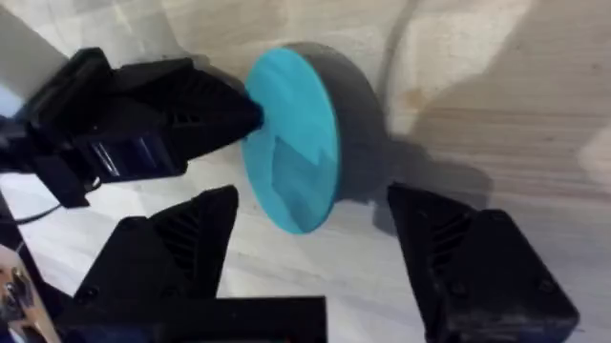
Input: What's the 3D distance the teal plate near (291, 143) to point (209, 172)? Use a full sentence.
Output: The distance of the teal plate near (291, 143) from point (209, 172) is about 124 millimetres.
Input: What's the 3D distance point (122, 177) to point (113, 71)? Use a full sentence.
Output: Measured in 3D, the distance from point (122, 177) to point (113, 71) is 85 millimetres.
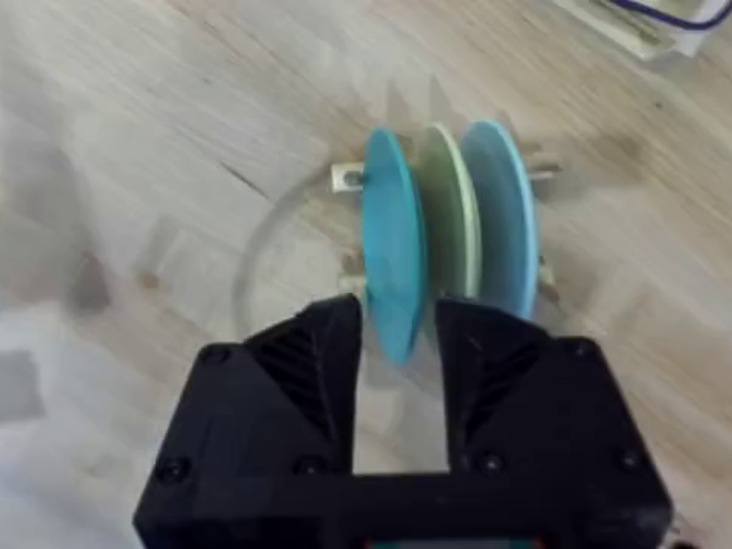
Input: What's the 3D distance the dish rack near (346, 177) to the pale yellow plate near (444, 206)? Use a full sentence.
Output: The distance of the dish rack near (346, 177) from the pale yellow plate near (444, 206) is about 85 millimetres.
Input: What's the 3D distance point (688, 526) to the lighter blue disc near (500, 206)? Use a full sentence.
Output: Measured in 3D, the distance from point (688, 526) to the lighter blue disc near (500, 206) is 289 millimetres.
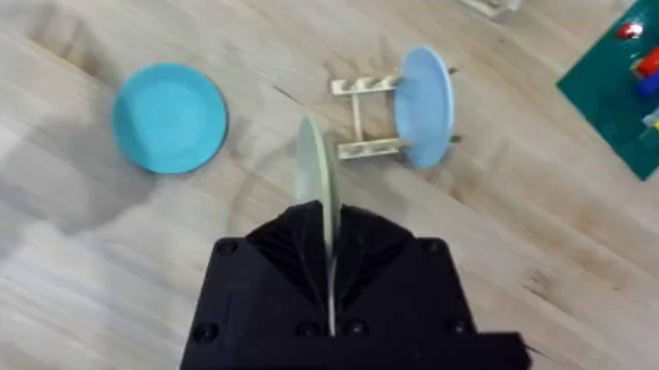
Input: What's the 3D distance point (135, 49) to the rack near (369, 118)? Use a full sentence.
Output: The distance of point (135, 49) from the rack near (369, 118) is about 255 millimetres.
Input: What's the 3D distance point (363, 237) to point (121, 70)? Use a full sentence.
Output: Measured in 3D, the distance from point (363, 237) to point (121, 70) is 380 millimetres.
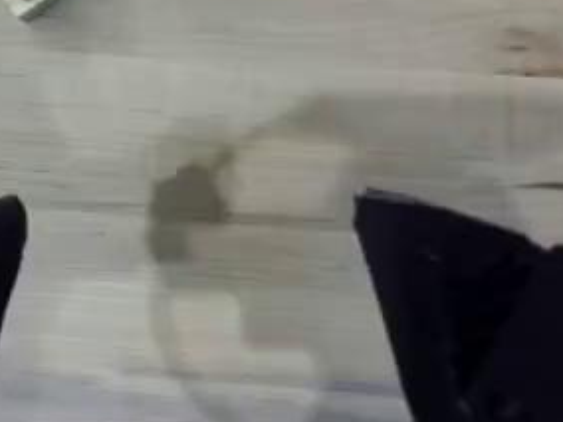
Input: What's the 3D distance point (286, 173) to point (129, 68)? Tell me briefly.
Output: The distance of point (286, 173) from point (129, 68) is about 107 millimetres.
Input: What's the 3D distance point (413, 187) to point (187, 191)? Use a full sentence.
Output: Measured in 3D, the distance from point (413, 187) to point (187, 191) is 124 millimetres.
